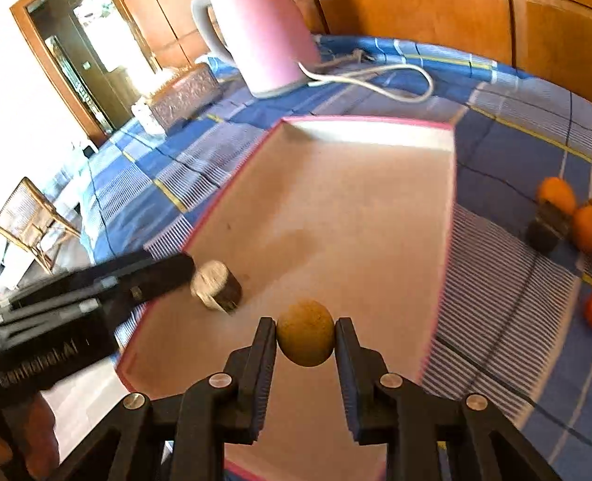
Operator: In terms of distance from the camera, by what margin does pixel (x=204, y=310) exceed pixel (x=252, y=438) in millimetres? Digits only.
Robot: 149
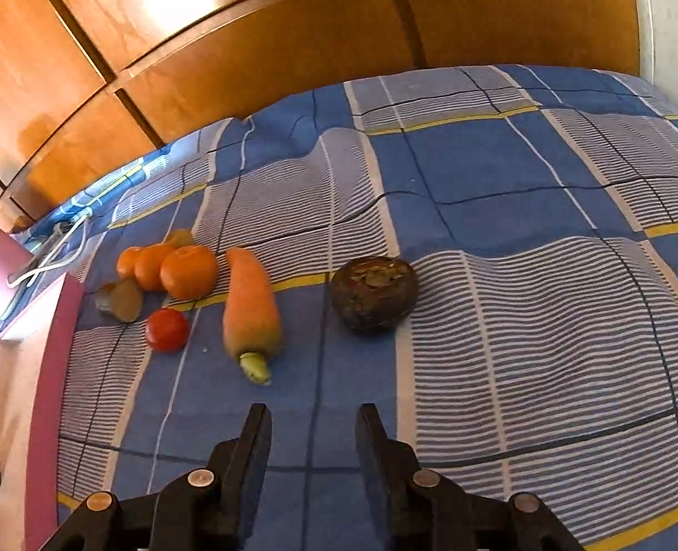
Operator: In terms of distance from the camera, by what margin does pixel (x=308, y=168) exceed pixel (x=109, y=465) in millimetres? Digits only.
Robot: 137
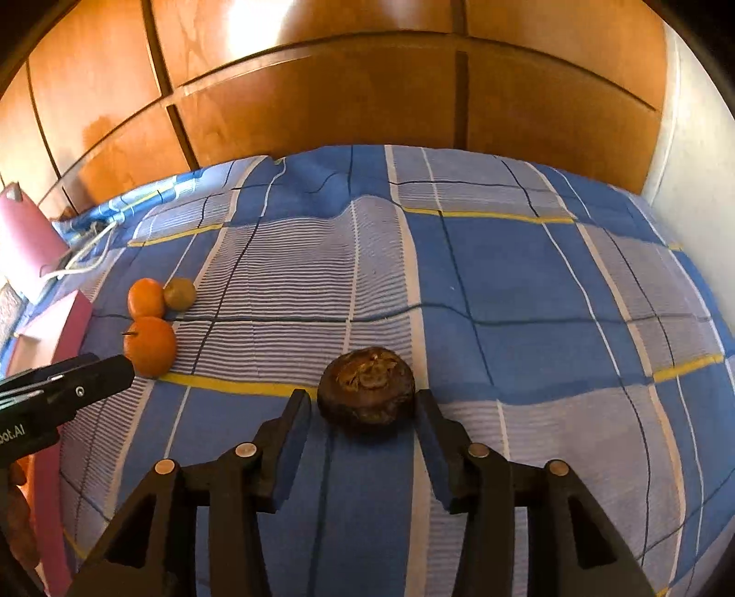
Operator: In terms of distance from the camera, by what margin does pixel (x=306, y=242) exceed pixel (x=483, y=476) in millimetres? Digits only.
Robot: 147
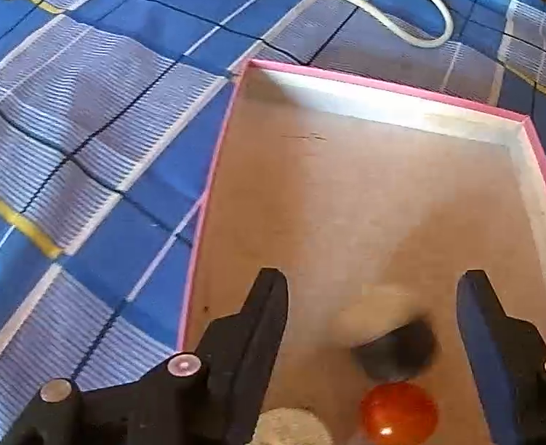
Operator: In terms of distance from the camera, by what margin does pixel (x=129, y=103) exceed pixel (x=238, y=298) in millimetres? Digits only.
Robot: 65
